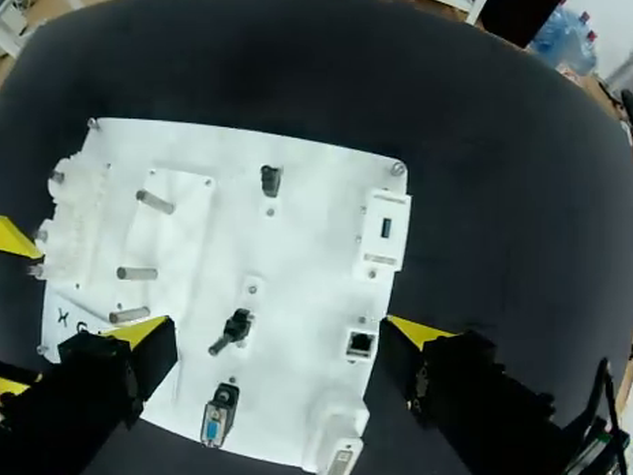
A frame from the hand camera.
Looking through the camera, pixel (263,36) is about 9.0 inches away.
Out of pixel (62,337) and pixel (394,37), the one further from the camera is pixel (394,37).
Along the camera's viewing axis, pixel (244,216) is 7.8 inches out.
